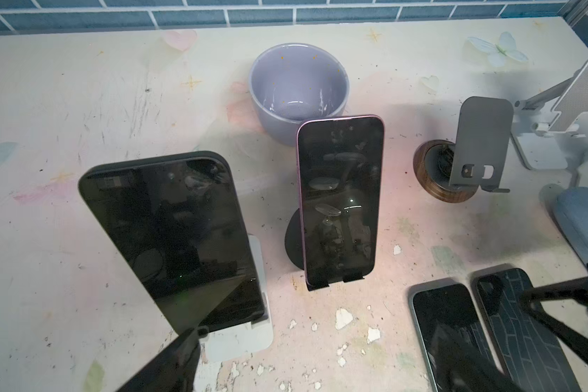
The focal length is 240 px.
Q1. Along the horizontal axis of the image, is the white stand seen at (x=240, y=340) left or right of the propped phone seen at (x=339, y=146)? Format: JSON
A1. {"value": "left"}

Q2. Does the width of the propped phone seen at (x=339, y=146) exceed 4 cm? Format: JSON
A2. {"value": true}

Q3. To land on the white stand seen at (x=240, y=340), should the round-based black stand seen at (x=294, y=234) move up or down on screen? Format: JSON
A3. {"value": "down"}

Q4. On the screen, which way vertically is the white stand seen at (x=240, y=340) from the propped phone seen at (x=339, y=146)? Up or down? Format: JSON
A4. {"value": "down"}

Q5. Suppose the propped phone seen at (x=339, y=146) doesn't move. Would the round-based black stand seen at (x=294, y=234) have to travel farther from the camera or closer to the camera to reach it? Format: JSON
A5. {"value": "closer"}

